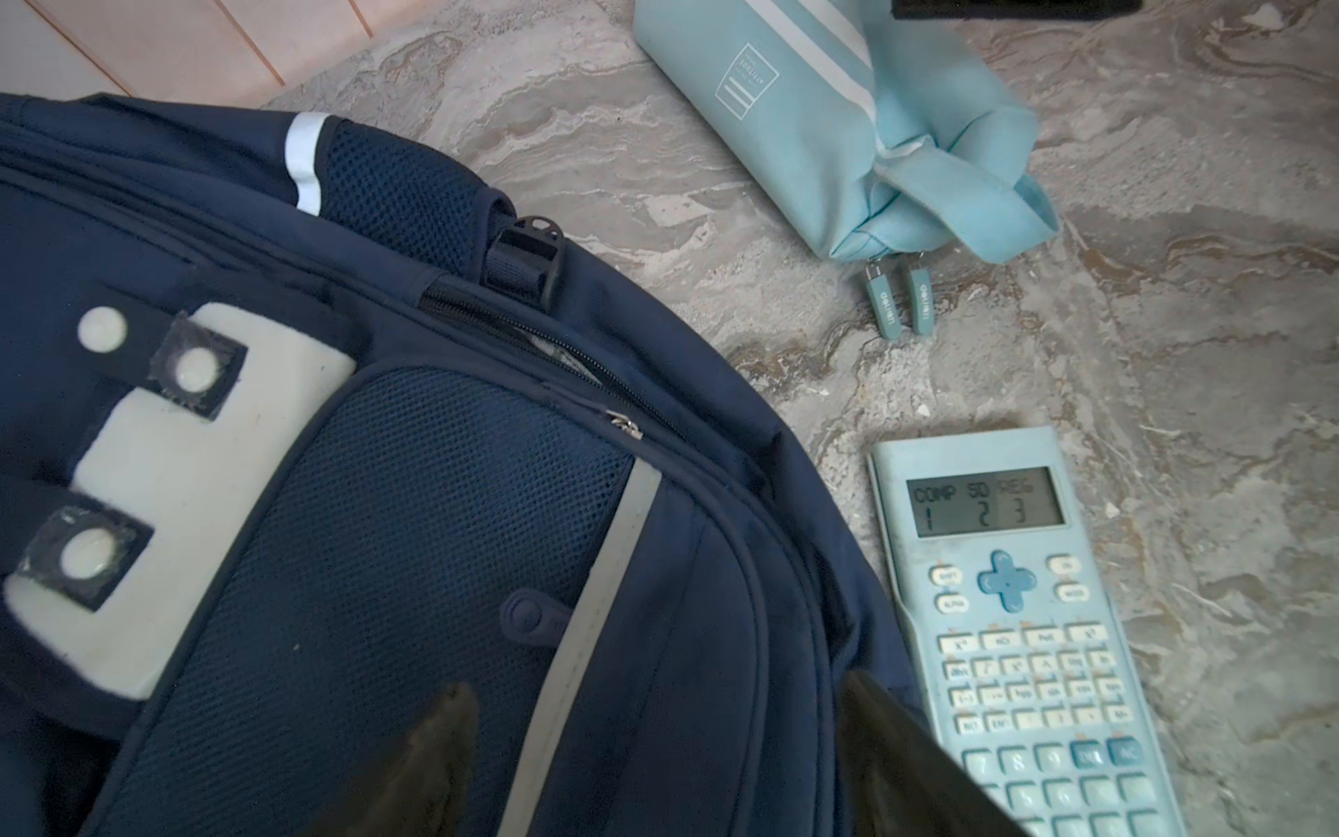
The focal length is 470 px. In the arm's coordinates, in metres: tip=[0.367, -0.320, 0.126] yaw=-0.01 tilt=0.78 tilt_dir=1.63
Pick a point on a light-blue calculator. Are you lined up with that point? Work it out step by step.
Light-blue calculator: at (1034, 699)
Spot straight below the gripper: (671, 642)
Offset right in the image ≈ 0.137 m
Offset up in the image ≈ -0.018 m
Image right, in the arm's axes = (cos(yaw), sin(yaw)) = (cos(-0.01), sin(-0.01)) = (1.000, -0.010)
Image up, in the arm's axes = (-sin(yaw), cos(yaw)) = (0.010, 1.000)
Move = offset right × image right + offset up × image up = 0.137 × (1.000, -0.010) + (-0.018) × (0.010, 1.000) = (0.137, -0.019) m
New position = tip + move = (0.367, -0.320) + (0.137, -0.019) = (0.504, -0.339) m
Distance to move = √(0.137² + (-0.019)²) = 0.138 m
Lined up (within 0.02 m)? 0.138 ≥ 0.02, so no
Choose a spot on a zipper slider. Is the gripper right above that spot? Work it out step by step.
Zipper slider: at (621, 420)
Spot straight below the gripper: (671, 642)
Offset right in the image ≈ -0.013 m
Offset up in the image ≈ 0.072 m
Image right, in the arm's axes = (cos(yaw), sin(yaw)) = (cos(-0.01), sin(-0.01)) = (1.000, -0.010)
Image up, in the arm's axes = (-sin(yaw), cos(yaw)) = (0.010, 1.000)
Move = offset right × image right + offset up × image up = -0.013 × (1.000, -0.010) + 0.072 × (0.010, 1.000) = (-0.012, 0.072) m
New position = tip + move = (0.367, -0.320) + (-0.012, 0.072) = (0.355, -0.248) m
Distance to move = √((-0.012)² + 0.072²) = 0.073 m
Lined up (within 0.02 m)? 0.073 ≥ 0.02, so no
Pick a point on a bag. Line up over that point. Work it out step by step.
Bag: at (867, 117)
Spot straight below the gripper: (671, 642)
Offset right in the image ≈ 0.095 m
Offset up in the image ≈ 0.211 m
Image right, in the arm's axes = (cos(yaw), sin(yaw)) = (cos(-0.01), sin(-0.01)) = (1.000, -0.010)
Image up, in the arm's axes = (-sin(yaw), cos(yaw)) = (0.010, 1.000)
Move = offset right × image right + offset up × image up = 0.095 × (1.000, -0.010) + 0.211 × (0.010, 1.000) = (0.097, 0.210) m
New position = tip + move = (0.367, -0.320) + (0.097, 0.210) = (0.464, -0.110) m
Distance to move = √(0.097² + 0.210²) = 0.231 m
Lined up to begin with (within 0.02 m)? 0.231 ≥ 0.02, so no
